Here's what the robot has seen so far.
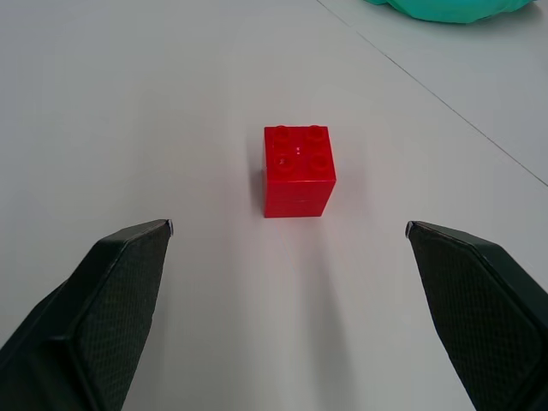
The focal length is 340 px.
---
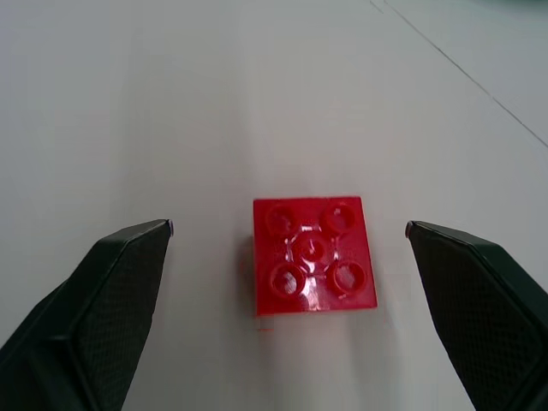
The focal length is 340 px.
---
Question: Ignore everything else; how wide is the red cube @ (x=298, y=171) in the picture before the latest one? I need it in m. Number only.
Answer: 0.030

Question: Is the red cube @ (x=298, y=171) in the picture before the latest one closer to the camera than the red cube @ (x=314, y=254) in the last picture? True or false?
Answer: false

